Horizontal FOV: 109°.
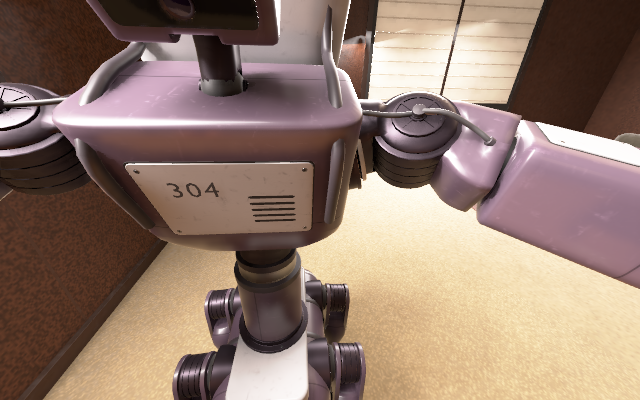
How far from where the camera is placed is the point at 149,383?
1033 millimetres

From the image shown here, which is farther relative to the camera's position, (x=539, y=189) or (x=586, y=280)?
(x=586, y=280)

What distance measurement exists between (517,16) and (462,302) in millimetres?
3890

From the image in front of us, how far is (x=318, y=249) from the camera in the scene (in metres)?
1.871

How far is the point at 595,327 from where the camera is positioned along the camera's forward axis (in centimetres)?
131.3

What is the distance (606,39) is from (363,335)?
538.6 centimetres

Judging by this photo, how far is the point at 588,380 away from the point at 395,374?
2.952ft

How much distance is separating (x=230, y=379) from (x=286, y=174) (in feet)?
1.814

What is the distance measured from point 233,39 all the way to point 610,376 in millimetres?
1965

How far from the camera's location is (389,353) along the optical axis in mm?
1166

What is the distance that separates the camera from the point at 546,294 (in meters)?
1.513

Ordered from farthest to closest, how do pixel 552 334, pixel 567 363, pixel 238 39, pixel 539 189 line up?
pixel 552 334 → pixel 567 363 → pixel 539 189 → pixel 238 39

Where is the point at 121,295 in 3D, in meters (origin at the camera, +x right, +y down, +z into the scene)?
(-1.212, 0.583, 1.407)

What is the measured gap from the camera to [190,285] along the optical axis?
4.997 ft

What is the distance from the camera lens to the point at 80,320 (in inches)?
46.31

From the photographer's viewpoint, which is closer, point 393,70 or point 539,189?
point 539,189

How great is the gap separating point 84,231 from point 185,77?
4.771 feet

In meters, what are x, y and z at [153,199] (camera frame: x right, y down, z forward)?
(-0.202, -0.001, 0.279)

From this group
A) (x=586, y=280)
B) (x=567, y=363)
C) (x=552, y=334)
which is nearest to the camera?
(x=567, y=363)

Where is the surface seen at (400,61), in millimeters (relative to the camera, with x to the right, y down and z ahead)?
(1114, -1917, 3189)

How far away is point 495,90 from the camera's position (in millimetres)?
3479

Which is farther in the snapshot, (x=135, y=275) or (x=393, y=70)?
(x=393, y=70)

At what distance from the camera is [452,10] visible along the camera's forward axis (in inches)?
117.15
